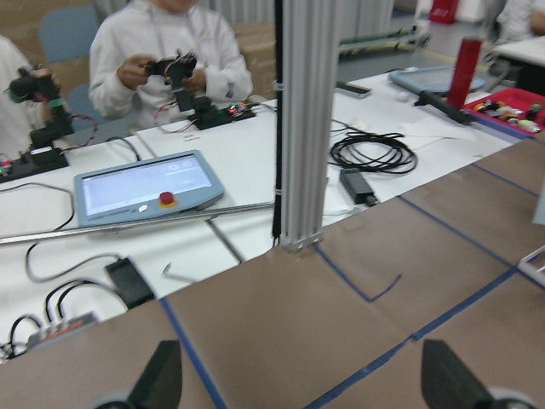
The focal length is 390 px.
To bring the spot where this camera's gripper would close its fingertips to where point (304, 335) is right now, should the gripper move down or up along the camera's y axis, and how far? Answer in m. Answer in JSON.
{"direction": "down", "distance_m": 0.111}

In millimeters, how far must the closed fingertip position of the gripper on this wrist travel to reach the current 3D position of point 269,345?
362

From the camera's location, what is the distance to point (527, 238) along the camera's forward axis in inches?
26.77

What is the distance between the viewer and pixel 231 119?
47.34 inches

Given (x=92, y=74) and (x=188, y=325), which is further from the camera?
(x=92, y=74)

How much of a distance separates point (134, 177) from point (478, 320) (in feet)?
2.37

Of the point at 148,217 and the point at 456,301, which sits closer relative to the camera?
the point at 456,301

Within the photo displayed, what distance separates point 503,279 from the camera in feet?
1.98

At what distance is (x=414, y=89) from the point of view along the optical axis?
1.40 metres

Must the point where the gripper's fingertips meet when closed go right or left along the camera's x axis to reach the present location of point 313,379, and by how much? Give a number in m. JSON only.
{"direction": "right", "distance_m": 0.034}

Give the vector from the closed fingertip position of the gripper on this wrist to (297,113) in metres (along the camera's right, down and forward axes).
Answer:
(0.016, -0.170, 0.321)

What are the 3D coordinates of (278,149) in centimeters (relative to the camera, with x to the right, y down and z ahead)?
(0.6, -7.8, 54.4)

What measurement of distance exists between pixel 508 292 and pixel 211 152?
0.74 meters

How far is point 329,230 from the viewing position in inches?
26.80

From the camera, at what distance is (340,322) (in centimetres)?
53.1

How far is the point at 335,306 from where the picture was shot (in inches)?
21.76

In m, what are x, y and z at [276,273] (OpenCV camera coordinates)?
(0.003, 0.103, 0.598)

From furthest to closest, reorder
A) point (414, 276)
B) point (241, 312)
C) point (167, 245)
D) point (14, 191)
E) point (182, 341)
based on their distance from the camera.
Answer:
point (14, 191)
point (167, 245)
point (414, 276)
point (241, 312)
point (182, 341)

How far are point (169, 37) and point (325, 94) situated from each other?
111.2cm

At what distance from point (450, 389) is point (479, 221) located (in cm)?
66.8

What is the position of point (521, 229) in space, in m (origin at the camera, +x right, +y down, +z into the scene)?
(0.438, 0.042, 0.699)

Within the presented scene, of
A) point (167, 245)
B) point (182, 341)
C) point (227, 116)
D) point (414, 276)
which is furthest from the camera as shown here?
point (227, 116)

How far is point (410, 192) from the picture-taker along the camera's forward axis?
780 mm

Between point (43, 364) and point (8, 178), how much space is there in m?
0.61

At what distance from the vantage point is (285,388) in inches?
17.98

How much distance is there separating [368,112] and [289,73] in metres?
0.88
